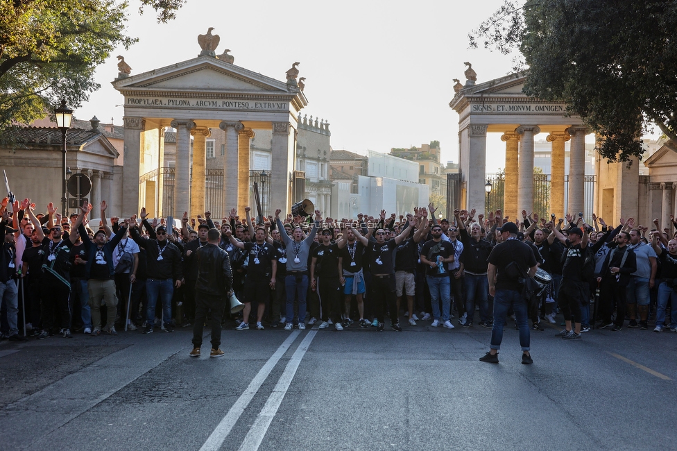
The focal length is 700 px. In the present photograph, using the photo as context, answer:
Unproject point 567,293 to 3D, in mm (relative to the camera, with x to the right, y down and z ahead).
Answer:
(3957, 1171, 12188)

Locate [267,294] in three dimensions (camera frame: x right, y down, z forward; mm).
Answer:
(-1310, 1272, 12969)

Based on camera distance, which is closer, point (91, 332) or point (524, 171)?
point (91, 332)

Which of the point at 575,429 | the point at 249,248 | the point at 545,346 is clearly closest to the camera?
the point at 575,429

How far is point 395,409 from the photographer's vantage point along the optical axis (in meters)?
6.71

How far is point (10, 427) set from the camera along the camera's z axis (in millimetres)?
6137

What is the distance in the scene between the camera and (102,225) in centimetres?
1302

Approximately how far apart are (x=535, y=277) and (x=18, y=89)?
944 inches

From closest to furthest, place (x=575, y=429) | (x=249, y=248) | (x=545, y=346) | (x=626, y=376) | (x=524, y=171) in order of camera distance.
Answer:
(x=575, y=429), (x=626, y=376), (x=545, y=346), (x=249, y=248), (x=524, y=171)

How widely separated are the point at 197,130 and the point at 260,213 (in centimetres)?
2106

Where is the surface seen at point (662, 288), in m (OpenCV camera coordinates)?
(6.31, 1.22, 13.70)

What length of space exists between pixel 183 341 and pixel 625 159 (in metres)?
16.4

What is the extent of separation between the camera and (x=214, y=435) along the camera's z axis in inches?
228

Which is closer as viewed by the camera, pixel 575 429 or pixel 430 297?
pixel 575 429

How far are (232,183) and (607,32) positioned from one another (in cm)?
2161

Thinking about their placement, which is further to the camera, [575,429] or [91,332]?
[91,332]

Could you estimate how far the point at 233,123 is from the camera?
35344mm

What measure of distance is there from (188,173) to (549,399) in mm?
29980

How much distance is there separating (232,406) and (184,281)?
6607 millimetres

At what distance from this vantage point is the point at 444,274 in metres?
13.5

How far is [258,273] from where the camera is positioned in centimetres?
1288

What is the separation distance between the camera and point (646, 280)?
1377 centimetres

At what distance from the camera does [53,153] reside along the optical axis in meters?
34.2
